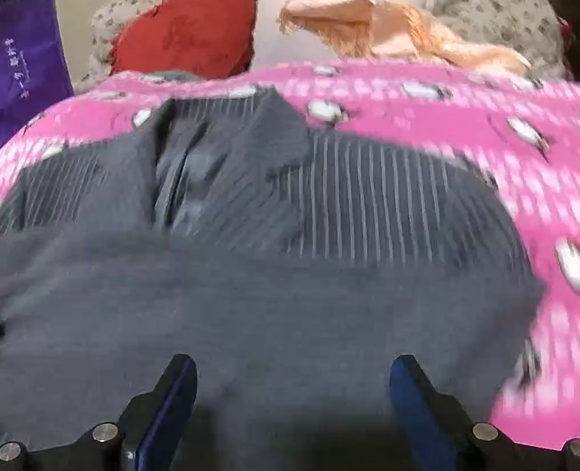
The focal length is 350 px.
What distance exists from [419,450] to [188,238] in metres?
0.19

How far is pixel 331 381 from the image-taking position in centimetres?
15.6

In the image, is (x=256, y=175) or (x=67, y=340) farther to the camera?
(x=256, y=175)

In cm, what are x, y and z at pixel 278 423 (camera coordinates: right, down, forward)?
(-0.5, 8.4, 14.2)

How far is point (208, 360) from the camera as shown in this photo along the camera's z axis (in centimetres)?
17.1

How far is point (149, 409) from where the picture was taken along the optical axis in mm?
73

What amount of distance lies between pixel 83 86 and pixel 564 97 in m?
1.22

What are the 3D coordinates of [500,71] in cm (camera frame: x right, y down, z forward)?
(33.1, -26.7, 44.4)

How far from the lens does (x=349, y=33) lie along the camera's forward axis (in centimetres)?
58.2

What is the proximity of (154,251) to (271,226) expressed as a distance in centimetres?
7.8

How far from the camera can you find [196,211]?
0.23 meters

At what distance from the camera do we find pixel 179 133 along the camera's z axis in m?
0.27

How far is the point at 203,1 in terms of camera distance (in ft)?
2.22

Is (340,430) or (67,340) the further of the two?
(67,340)

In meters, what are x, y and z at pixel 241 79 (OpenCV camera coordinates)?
(-0.063, -0.207, 0.432)

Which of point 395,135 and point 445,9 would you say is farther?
point 445,9

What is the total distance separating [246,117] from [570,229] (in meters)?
0.27

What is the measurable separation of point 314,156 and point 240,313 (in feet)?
0.38

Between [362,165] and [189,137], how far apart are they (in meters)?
0.14

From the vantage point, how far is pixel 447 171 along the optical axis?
20.2 cm

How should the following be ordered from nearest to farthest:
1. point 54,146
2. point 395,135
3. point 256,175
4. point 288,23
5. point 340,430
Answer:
point 340,430 < point 256,175 < point 395,135 < point 54,146 < point 288,23

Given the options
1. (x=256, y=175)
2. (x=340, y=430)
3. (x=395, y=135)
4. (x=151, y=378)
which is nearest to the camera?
(x=340, y=430)

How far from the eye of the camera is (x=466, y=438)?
2.46 inches
